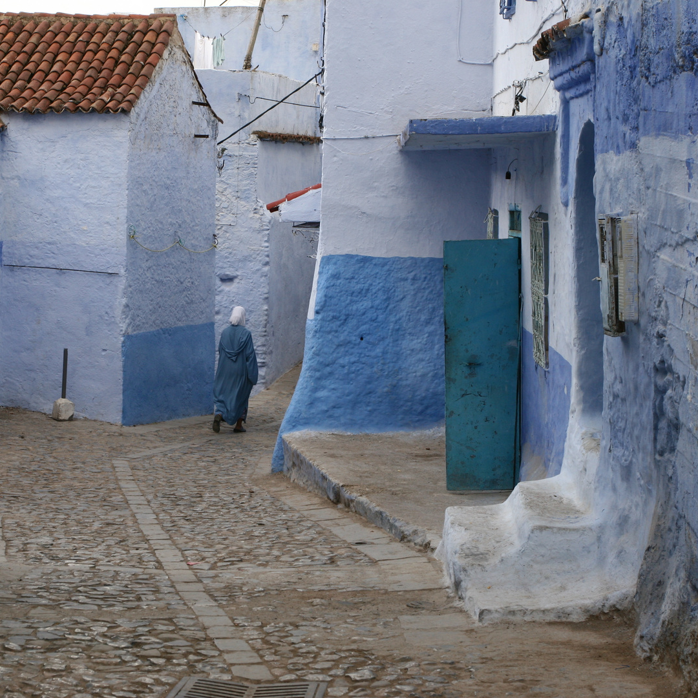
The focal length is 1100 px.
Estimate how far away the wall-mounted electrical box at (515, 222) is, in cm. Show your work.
Endpoints: (515, 204), (515, 237)
True size ≈ 28.5 cm
Apparent size = 237 - 204 = 33 px
Distance = focal length * true size / apparent size = 1100 * 28.5 / 33 = 950.0 cm
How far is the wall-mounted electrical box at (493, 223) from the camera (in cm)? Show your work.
Endpoints: (492, 208), (492, 239)
True size ≈ 29.9 cm
Apparent size = 239 - 208 = 31 px
Distance = focal length * true size / apparent size = 1100 * 29.9 / 31 = 1061.0 cm
